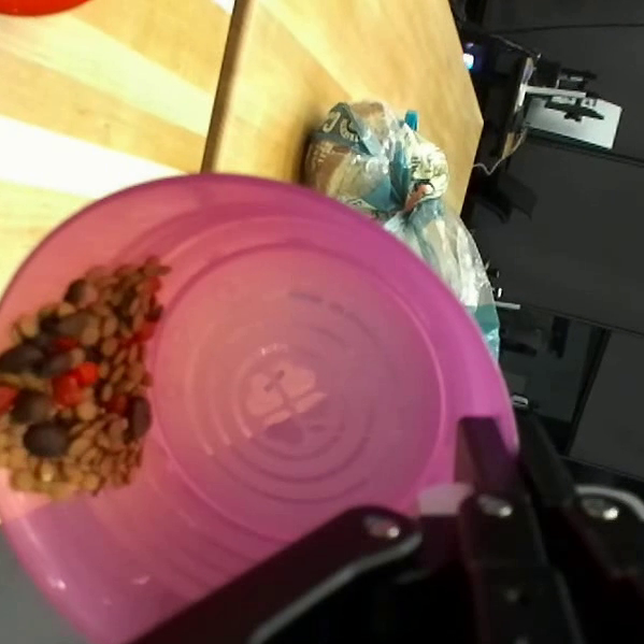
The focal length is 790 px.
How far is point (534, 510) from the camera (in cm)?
13.6
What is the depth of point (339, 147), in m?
0.673
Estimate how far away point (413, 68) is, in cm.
101.3
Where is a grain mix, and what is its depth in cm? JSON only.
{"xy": [67, 380], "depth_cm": 17.3}
